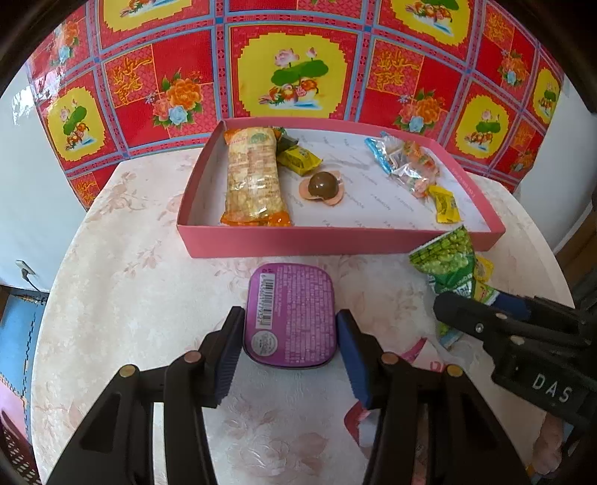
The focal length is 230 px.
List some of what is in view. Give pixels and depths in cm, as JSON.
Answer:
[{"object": "chocolate ball", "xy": [323, 185], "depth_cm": 17.9}, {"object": "red patterned sheet", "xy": [299, 71], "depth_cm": 18.2}, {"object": "pink tray", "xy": [336, 244], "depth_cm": 14.2}, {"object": "purple tin", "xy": [291, 313], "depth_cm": 11.1}, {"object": "long cracker pack", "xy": [253, 181], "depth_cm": 16.2}]

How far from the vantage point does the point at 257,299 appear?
0.376ft

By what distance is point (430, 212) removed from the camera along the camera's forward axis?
192mm

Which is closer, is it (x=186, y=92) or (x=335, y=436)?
(x=335, y=436)

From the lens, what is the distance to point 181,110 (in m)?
0.200

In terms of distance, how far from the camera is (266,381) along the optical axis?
0.106 m

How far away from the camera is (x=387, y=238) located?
0.139 m

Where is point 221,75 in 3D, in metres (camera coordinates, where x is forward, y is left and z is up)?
(0.176, 0.070, 0.186)

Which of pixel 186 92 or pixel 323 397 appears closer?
pixel 323 397

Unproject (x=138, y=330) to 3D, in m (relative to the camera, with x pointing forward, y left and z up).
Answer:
(0.115, 0.094, -0.048)

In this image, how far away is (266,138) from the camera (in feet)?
0.560

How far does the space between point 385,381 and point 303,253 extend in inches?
3.85

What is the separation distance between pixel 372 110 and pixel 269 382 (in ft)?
0.939

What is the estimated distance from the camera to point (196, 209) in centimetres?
15.7

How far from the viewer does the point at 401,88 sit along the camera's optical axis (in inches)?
7.53

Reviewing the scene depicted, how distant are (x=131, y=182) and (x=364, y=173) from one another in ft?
0.821

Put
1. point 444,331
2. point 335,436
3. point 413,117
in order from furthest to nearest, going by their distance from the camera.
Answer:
point 413,117, point 444,331, point 335,436

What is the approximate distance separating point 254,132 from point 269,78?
8.2cm
